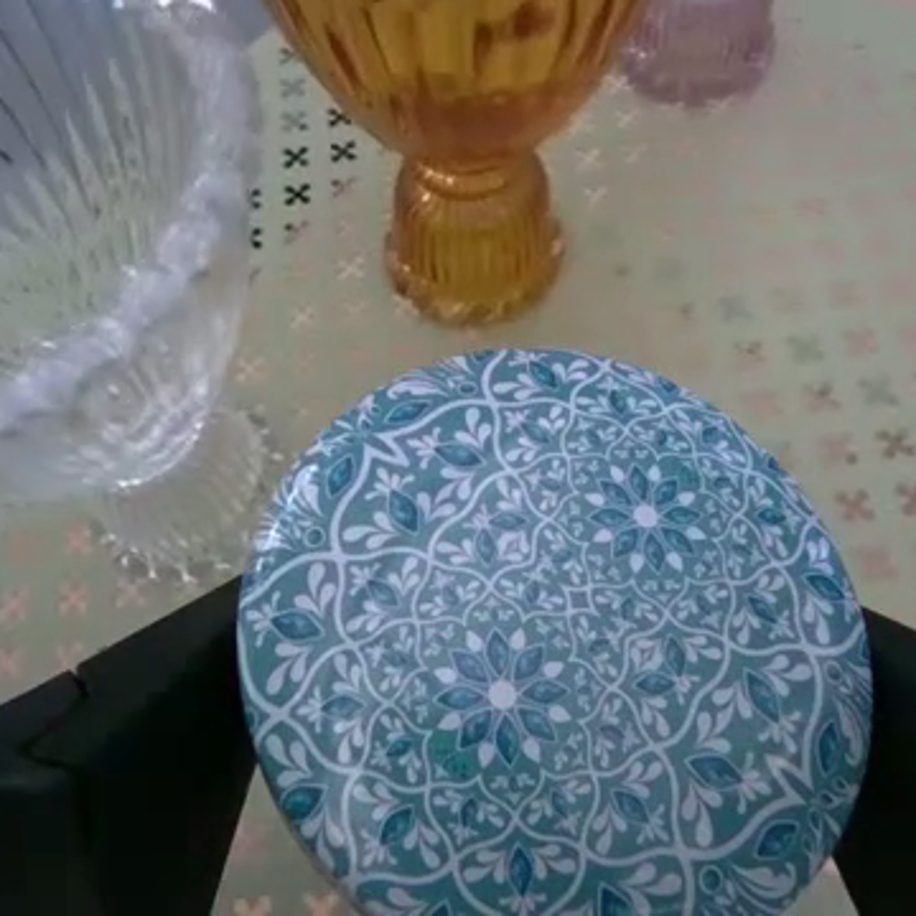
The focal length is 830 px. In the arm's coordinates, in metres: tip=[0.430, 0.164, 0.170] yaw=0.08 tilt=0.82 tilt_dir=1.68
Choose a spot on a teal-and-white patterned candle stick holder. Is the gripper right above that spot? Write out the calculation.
Teal-and-white patterned candle stick holder: at (558, 639)
Where the gripper would land: (516, 610)
Error right in the picture ≈ 0.002 m
Error up in the picture ≈ -0.013 m
Picture right, in the arm's axes = (cos(yaw), sin(yaw)) = (cos(0.08), sin(0.08)) = (0.997, 0.080)
Picture up, in the arm's axes = (-sin(yaw), cos(yaw)) = (-0.080, 0.997)
Move = error right × picture right + error up × picture up = 0.002 × (0.997, 0.080) + (-0.013) × (-0.080, 0.997) = (0.003, -0.013) m
Goal = tip + move = (0.430, 0.164) + (0.003, -0.013) = (0.433, 0.151) m
Length of the move = √(0.003² + (-0.013)²) = 0.013 m
Lined up (within 0.02 m)? 0.013 < 0.02, so yes
